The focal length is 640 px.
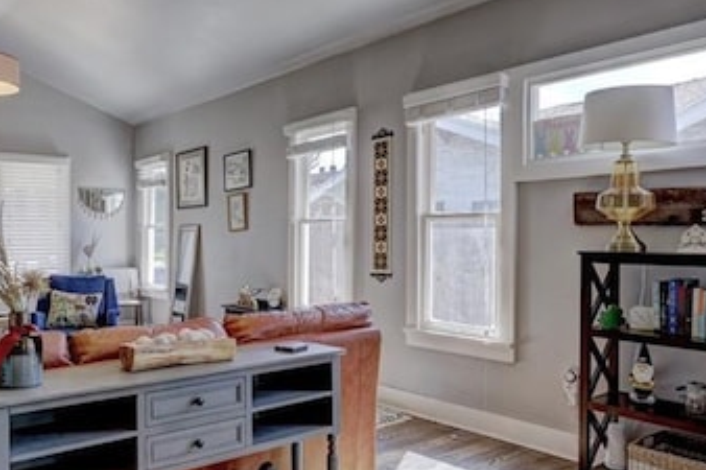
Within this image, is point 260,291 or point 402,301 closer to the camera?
point 402,301

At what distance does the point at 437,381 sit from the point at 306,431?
224 cm

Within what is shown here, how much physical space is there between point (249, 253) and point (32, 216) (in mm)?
2793

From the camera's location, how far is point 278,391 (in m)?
2.42

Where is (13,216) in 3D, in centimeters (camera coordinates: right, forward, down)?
(-378, 665, -21)

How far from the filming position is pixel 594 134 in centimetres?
321

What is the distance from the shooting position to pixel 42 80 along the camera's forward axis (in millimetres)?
6866

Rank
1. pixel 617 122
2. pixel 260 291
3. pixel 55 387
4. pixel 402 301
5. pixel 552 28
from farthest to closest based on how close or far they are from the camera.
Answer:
pixel 260 291, pixel 402 301, pixel 552 28, pixel 617 122, pixel 55 387

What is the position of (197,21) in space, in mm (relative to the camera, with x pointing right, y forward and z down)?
(-1253, 4985, -1701)

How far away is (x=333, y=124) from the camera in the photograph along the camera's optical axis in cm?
512

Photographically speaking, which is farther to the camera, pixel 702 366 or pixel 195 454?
pixel 702 366

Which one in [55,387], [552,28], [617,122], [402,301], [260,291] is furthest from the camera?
[260,291]

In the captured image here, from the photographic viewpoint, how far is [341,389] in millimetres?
2650

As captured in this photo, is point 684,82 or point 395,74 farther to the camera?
point 395,74

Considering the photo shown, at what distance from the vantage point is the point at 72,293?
230 inches

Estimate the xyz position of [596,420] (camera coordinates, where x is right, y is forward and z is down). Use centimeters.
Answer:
(122, 354, 96)

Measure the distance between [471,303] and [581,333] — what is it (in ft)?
3.15

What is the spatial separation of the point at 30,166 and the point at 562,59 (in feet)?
18.5

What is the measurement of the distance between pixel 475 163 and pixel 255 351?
2423 mm

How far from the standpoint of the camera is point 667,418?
3.14m

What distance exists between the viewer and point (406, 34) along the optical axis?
15.2 ft

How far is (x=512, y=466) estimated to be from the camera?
3644 millimetres

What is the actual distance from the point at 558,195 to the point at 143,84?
441cm
